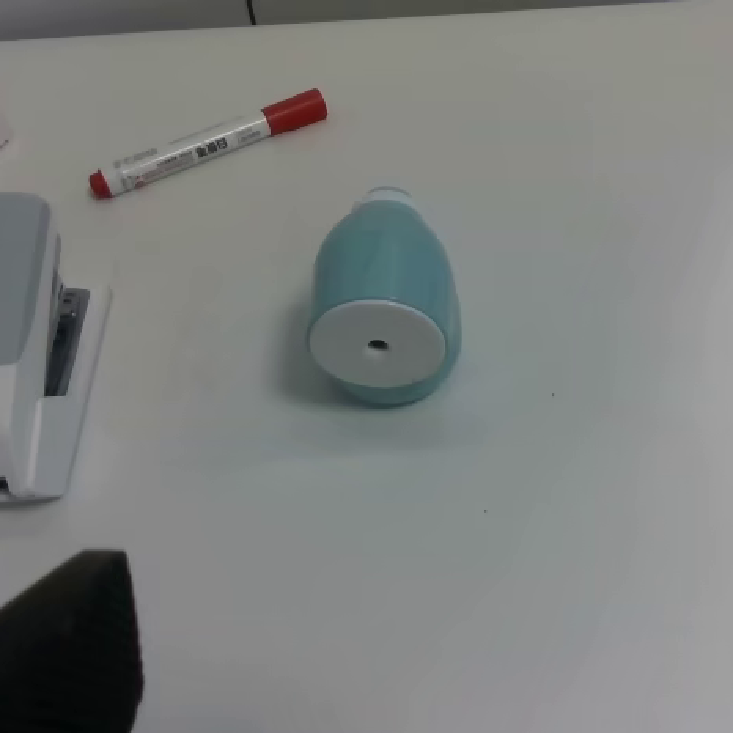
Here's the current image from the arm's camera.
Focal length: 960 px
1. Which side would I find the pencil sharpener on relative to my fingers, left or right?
left
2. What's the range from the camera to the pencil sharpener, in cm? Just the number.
39.1
